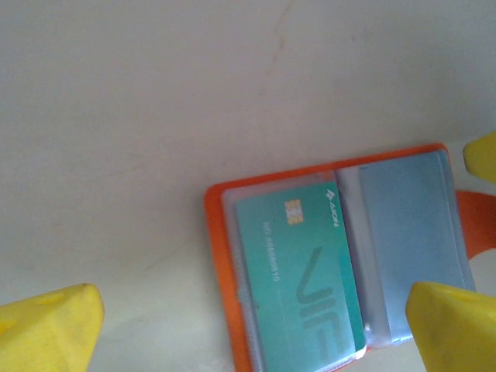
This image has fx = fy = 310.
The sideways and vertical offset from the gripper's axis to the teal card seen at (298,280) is 0.8 inches to the right and 1.1 inches down.
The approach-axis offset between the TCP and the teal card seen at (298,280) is 1.5 inches.
